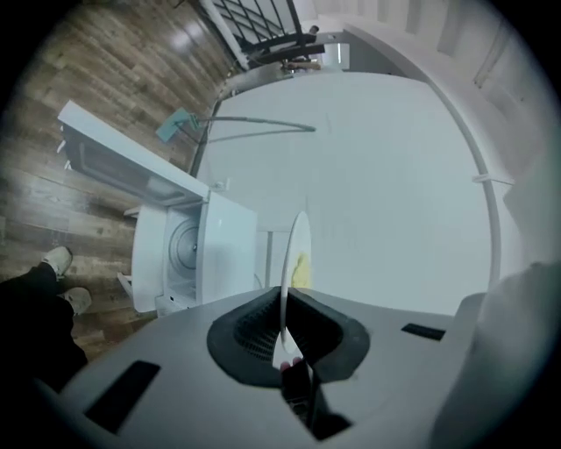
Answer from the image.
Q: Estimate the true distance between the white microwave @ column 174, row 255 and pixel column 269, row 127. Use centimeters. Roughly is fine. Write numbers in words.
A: eighty-six centimetres
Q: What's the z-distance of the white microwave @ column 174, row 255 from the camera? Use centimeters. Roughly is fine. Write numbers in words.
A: thirty-eight centimetres
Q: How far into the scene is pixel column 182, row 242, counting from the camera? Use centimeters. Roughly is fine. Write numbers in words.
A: forty-one centimetres
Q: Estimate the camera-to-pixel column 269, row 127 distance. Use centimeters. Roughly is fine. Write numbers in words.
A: seventy-three centimetres
